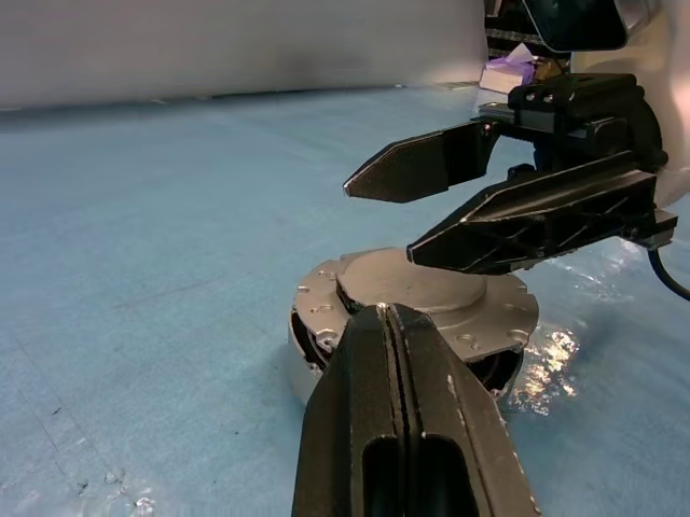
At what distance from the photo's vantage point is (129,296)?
0.694 ft

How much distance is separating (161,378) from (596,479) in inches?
6.78

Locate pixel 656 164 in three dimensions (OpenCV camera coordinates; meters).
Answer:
(0.105, -0.033, 0.141)

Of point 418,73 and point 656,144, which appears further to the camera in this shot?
point 418,73

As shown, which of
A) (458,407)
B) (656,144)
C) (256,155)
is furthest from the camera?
(256,155)

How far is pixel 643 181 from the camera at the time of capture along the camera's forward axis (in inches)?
4.55

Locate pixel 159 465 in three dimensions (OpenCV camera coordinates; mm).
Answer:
(-62, 69, 141)

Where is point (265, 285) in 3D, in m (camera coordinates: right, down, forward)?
(-0.042, 0.013, 0.231)

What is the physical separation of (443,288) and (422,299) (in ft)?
0.038

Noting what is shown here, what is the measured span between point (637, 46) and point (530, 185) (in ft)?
0.222

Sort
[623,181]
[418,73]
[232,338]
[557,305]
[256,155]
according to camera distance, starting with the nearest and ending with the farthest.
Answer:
[623,181] < [232,338] < [557,305] < [256,155] < [418,73]

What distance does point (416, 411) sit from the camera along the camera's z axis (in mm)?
65

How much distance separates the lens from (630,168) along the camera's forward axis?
0.120 metres

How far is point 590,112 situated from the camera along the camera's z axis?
0.439 ft

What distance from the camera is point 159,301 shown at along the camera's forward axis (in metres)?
0.211

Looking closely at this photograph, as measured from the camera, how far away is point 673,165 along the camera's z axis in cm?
14.2

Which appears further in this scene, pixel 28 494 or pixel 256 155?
pixel 256 155

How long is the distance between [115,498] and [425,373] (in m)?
0.117

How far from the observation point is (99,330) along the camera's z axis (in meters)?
0.190

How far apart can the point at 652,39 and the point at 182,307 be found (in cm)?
21.5

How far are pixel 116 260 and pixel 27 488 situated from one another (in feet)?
0.432

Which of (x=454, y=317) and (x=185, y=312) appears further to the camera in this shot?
(x=185, y=312)

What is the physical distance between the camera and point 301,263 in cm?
25.1
